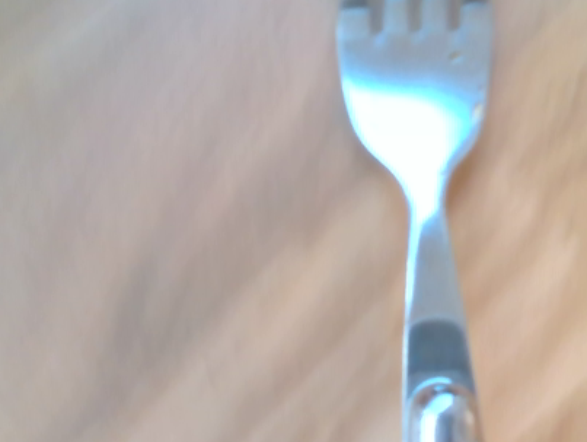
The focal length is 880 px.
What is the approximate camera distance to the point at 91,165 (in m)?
0.25

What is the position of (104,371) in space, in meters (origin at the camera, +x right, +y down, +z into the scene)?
(-0.054, 0.043, 0.252)

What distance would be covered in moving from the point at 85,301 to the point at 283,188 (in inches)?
2.56

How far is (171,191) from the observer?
9.84 inches

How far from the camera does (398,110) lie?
9.37 inches

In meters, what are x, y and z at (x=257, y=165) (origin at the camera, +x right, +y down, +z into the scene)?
(-0.010, -0.016, 0.250)

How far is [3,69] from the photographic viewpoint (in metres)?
0.25

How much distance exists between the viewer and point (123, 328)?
251 mm

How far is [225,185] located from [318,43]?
4.8cm

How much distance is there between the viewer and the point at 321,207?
0.25 meters

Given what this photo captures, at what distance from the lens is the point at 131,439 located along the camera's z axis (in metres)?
0.25

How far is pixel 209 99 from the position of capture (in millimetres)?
249

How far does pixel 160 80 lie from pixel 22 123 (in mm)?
41

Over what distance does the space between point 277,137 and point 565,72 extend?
8.2 cm
